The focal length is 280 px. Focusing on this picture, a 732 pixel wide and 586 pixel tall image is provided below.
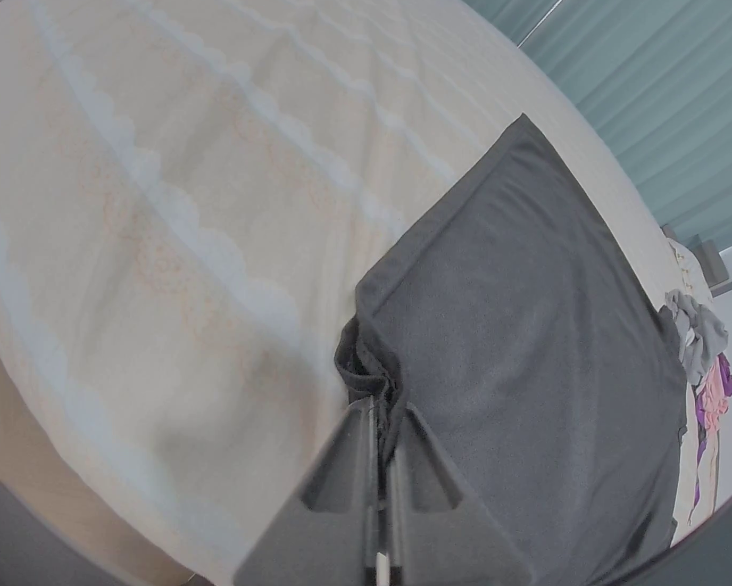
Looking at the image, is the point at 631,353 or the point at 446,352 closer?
the point at 446,352

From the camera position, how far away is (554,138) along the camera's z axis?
357 mm

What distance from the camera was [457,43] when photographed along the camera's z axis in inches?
13.20

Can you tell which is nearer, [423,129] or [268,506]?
[268,506]

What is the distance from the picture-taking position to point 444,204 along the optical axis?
0.163 m

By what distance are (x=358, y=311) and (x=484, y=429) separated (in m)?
0.087

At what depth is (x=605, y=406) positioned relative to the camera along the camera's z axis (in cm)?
17.8

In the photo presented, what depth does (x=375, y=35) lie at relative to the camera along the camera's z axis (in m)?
0.215

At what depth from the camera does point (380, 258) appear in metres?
0.131

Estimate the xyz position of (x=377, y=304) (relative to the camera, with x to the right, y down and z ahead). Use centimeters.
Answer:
(0.5, 0.5, 12.3)

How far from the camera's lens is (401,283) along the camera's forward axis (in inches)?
5.22

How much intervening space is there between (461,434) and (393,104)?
0.219 m

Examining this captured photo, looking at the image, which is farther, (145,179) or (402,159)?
(402,159)

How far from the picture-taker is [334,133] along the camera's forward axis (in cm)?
14.4

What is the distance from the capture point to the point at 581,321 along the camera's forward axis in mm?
192

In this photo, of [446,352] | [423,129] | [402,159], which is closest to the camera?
[446,352]

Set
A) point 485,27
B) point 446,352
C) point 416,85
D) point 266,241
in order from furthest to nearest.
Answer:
point 485,27
point 416,85
point 446,352
point 266,241

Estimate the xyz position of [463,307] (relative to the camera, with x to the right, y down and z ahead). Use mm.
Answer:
(52, 9, 143)

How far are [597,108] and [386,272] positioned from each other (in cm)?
165.3

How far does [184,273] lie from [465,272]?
0.455 ft

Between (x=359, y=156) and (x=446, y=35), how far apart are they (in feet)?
1.359

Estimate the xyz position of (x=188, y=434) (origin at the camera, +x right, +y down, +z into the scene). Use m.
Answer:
(-0.059, 0.048, 0.078)

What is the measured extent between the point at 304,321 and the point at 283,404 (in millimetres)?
32
